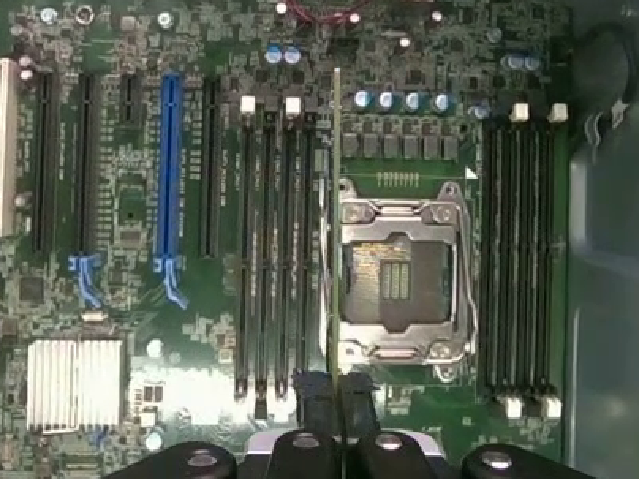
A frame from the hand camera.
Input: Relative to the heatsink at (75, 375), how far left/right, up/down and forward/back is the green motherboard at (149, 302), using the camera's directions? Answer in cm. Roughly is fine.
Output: right: 3 cm, then up: 3 cm, then forward: 1 cm
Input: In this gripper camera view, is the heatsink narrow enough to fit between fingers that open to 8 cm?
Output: yes
